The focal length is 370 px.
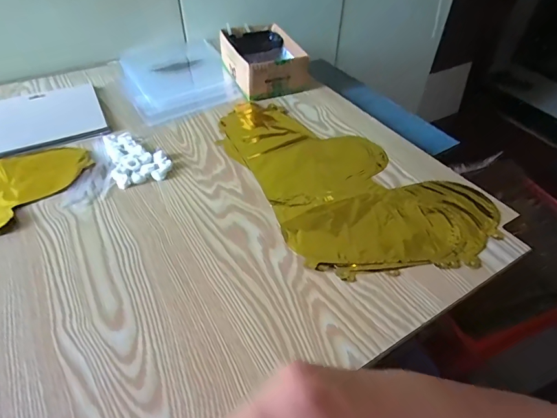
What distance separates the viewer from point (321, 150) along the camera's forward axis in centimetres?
59.2

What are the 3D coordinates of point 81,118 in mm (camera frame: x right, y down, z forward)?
(-350, -160, 653)

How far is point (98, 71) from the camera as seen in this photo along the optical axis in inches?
30.57

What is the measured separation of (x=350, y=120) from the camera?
0.665m

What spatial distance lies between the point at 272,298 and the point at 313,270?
5.8cm

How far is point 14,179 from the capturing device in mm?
536

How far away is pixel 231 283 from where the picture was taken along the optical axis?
1.370ft

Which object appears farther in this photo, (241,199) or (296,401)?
(241,199)

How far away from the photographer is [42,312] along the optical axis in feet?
1.283

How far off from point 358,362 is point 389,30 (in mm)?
1583

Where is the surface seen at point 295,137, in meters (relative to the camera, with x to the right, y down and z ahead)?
(0.028, -0.121, 0.621)

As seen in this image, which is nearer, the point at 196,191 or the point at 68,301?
the point at 68,301

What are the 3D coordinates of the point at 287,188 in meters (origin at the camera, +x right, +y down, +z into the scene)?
(0.013, -0.030, 0.533)

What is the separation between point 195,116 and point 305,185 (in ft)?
0.880

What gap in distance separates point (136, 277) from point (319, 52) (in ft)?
3.298

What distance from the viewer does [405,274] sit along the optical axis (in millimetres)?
428

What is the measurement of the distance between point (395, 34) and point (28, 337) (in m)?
1.671

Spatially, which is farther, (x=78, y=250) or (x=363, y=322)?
(x=78, y=250)

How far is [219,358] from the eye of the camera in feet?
1.174

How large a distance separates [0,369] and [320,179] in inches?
16.95

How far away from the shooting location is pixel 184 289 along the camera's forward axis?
413mm

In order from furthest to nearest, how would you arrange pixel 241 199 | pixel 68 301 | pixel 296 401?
pixel 241 199 > pixel 68 301 > pixel 296 401

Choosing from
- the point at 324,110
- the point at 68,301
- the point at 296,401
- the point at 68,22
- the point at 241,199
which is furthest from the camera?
the point at 68,22
